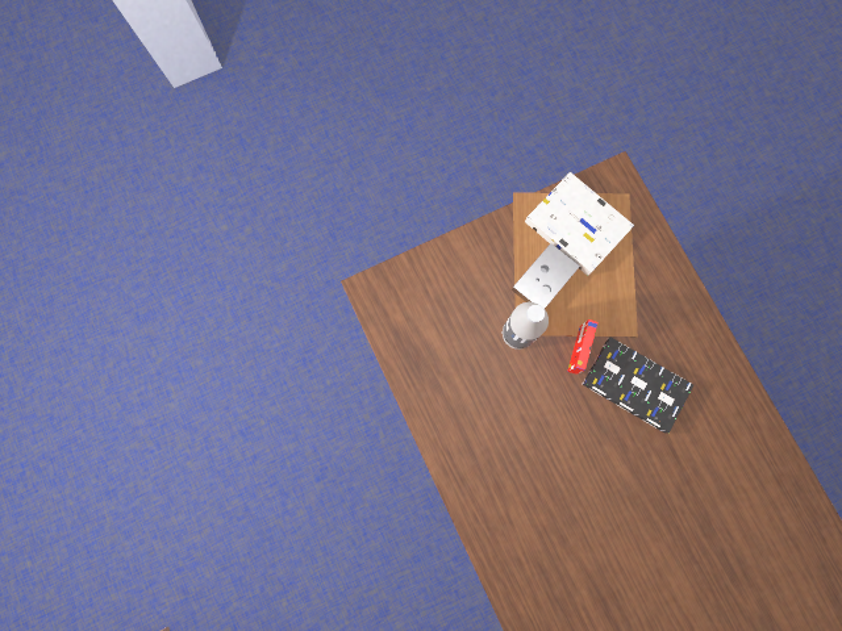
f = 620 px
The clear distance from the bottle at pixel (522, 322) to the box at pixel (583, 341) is 0.082 metres.
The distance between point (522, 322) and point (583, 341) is 0.162 metres.
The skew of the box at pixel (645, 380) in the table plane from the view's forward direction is 58 degrees.
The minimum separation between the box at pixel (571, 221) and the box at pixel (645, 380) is 0.136 metres.
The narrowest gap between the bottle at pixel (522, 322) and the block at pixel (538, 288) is 0.027 metres.
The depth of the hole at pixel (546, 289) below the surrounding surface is 0.013 metres.
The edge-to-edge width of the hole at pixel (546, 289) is 0.021 metres.
